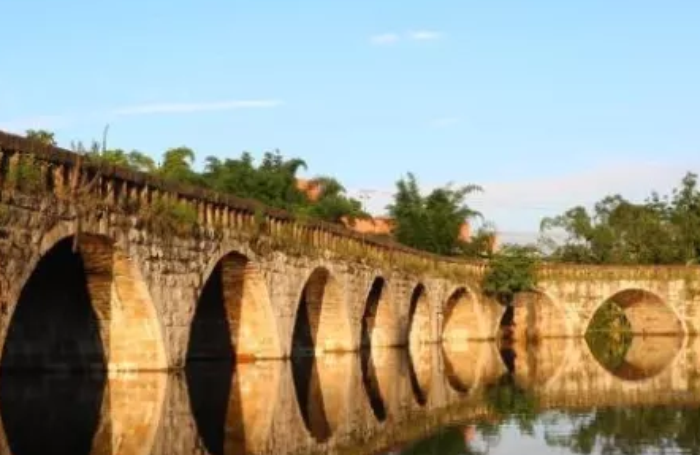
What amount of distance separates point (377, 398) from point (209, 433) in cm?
949

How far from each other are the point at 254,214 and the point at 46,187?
12514mm

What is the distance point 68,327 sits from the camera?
2962cm

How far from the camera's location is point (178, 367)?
29813mm

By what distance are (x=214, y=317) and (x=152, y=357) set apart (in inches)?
357

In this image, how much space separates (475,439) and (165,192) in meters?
11.6

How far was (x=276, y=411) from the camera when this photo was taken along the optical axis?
75.5 feet

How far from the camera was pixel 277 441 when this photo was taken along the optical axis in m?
18.3

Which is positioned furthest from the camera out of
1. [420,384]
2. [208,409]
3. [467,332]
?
[467,332]

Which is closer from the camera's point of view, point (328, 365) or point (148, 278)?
point (148, 278)

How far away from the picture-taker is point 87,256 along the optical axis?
88.2ft

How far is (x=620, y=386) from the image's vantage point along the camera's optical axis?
3440cm

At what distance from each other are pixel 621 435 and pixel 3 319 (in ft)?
32.5

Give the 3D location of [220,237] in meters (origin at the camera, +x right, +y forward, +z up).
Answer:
(-3.07, 32.44, -0.23)

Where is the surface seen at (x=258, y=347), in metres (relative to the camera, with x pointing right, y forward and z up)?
(-2.50, 37.53, -3.30)

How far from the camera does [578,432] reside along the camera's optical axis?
69.0ft

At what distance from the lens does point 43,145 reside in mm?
23406

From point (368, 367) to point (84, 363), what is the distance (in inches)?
506

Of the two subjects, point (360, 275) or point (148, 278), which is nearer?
point (148, 278)

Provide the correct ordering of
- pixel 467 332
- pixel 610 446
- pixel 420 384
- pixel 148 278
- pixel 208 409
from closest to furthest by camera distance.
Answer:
pixel 610 446 < pixel 208 409 < pixel 148 278 < pixel 420 384 < pixel 467 332

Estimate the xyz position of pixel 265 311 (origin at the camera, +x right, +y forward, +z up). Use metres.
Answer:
(-2.28, 36.79, -2.26)

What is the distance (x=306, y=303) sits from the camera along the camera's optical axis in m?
46.7

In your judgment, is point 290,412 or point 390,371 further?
point 390,371
